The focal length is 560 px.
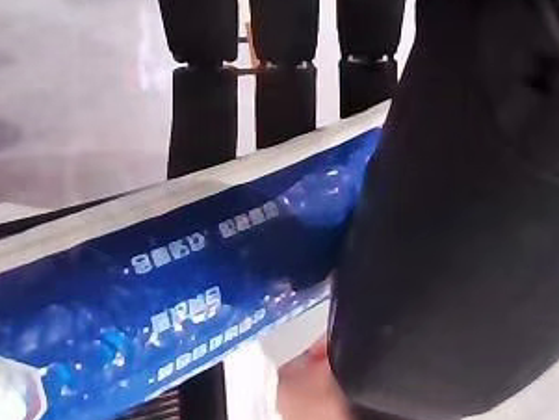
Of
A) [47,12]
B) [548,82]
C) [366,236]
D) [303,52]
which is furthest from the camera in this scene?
[47,12]

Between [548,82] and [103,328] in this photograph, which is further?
[103,328]

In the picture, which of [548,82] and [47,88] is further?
[47,88]

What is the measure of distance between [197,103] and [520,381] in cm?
9.1

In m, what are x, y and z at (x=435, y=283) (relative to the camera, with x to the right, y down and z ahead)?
(0.021, 0.010, 0.077)

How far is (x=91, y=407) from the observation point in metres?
0.092

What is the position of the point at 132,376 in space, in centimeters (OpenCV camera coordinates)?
(-2.2, 2.5, 9.4)

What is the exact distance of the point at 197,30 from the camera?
128 mm

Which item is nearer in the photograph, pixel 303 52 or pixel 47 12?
pixel 303 52

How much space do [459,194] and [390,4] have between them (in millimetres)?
71

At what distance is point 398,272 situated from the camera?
0.263ft

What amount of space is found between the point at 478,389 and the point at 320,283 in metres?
0.034

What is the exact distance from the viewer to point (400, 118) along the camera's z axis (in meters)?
0.070

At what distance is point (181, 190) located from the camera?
0.101 m

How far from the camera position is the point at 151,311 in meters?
0.094

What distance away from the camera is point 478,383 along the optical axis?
0.091 meters

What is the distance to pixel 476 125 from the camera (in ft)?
0.191

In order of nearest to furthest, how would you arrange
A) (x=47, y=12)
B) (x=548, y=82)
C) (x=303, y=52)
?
(x=548, y=82)
(x=303, y=52)
(x=47, y=12)

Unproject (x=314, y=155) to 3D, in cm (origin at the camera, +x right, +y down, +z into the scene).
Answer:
(0.7, -1.1, 11.2)

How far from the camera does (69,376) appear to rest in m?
0.089
